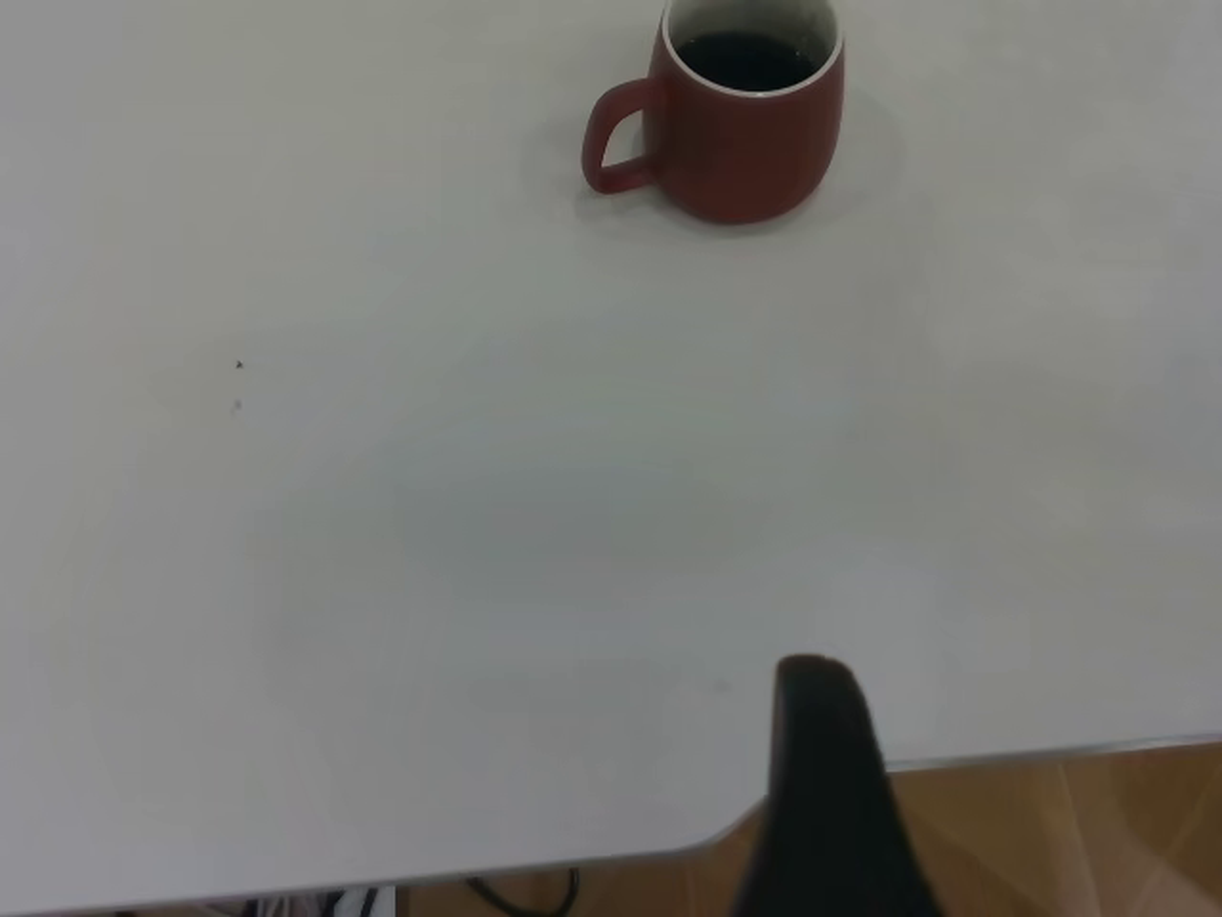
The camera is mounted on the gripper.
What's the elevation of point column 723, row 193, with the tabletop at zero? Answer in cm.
2.6
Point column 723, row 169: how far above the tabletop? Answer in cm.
4.4
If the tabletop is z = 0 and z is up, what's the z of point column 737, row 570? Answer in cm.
0.0
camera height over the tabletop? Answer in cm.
46.9
